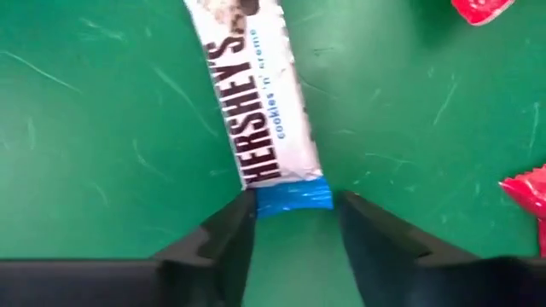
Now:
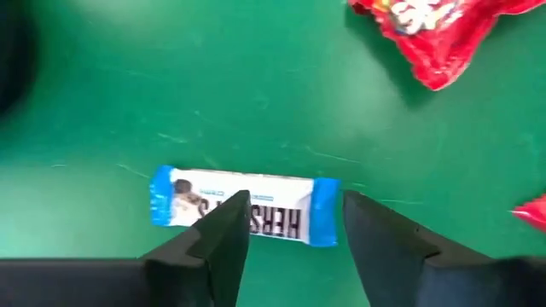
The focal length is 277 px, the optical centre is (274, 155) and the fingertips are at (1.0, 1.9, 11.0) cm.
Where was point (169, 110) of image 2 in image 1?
out of view
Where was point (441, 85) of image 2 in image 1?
[481, 20]
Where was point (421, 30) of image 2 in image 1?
out of view
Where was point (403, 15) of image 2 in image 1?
out of view
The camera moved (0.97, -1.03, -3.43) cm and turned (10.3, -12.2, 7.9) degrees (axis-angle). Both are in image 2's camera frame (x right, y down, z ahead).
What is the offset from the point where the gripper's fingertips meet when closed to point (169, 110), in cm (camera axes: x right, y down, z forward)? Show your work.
Match in image 1: out of view, so can't triangulate
Depth by eye ~ 15.4 cm
Right of the camera = (x - centre x) * depth / focal length = (169 - 274) * 15.4 / 277 = -5.8 cm
Down from the camera = (y - centre y) * depth / focal length = (110 - 155) * 15.4 / 277 = -2.5 cm
Offset = (right, down, depth) - fingertips = (-5.8, -2.5, 15.4) - (1.0, 1.9, 11.0) = (-6.8, -4.4, 4.4) cm
If I closed now, would that point be between the fingertips? no
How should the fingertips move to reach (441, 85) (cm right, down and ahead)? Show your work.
Match in image 1: (481, 20)
Lens distortion: small
Corrected for the turn = (481, 20) rotated by (-10.3, 12.2, -7.9) degrees = (545, 24)
Disparity in x = 545 - 441 = 104 px
Pixels from centre = 545 - 274 = 271 px
Depth = (focal length * move right - pixels from centre * move ahead) / disparity = (277 * 0.97 - 271 * (-3.43)) / 104 = (268.69 - (-929.53)) / 104 = 1198.22 / 104 = 11.5 cm
Right of the camera = (x - centre x) * depth / focal length = (441 - 274) * 11.5 / 277 = 6.9 cm
Down from the camera = (y - centre y) * depth / focal length = (85 - 155) * 11.5 / 277 = -2.9 cm
Offset = (right, down, depth) - fingertips = (6.9, -2.9, 11.5) - (1.0, 1.9, 11.0) = (5.9, -4.8, 0.5) cm
If I closed now, would that point be between the fingertips? no
